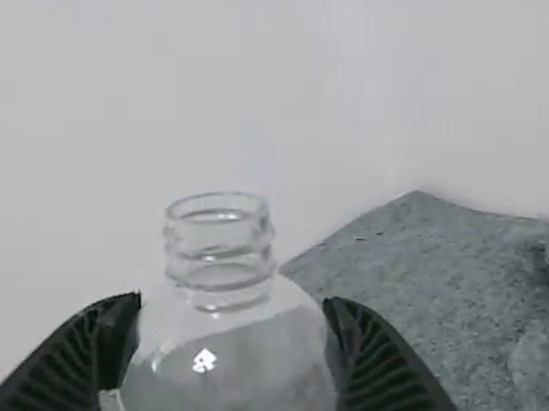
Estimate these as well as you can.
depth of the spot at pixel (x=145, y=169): 0.516 m.
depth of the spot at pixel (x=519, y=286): 0.446 m.
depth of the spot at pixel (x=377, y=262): 0.546 m.
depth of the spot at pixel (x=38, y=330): 0.481 m.
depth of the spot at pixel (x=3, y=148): 0.452 m.
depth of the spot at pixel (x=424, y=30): 0.568 m.
